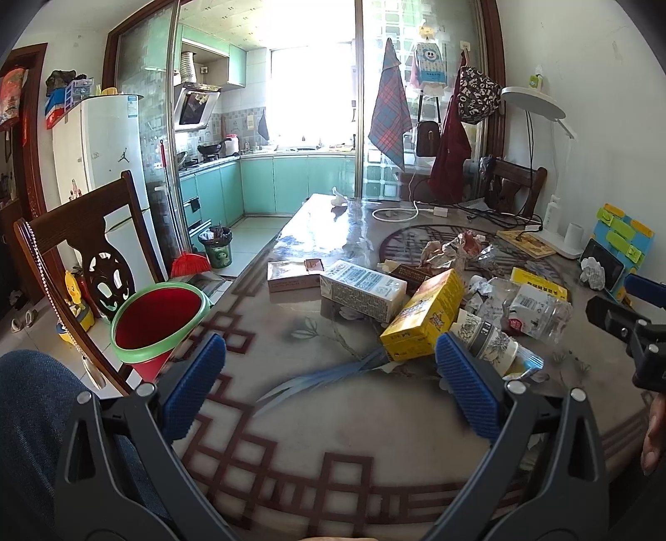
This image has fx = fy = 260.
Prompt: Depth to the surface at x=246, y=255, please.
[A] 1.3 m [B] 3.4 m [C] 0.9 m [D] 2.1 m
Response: [D]

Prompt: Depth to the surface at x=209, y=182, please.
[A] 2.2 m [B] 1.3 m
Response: [A]

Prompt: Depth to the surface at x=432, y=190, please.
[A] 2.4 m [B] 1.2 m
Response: [B]

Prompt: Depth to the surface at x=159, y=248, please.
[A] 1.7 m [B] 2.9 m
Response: [A]

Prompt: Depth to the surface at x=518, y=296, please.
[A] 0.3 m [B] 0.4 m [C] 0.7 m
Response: [A]

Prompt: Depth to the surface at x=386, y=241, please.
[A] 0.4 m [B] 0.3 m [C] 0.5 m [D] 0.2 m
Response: [C]

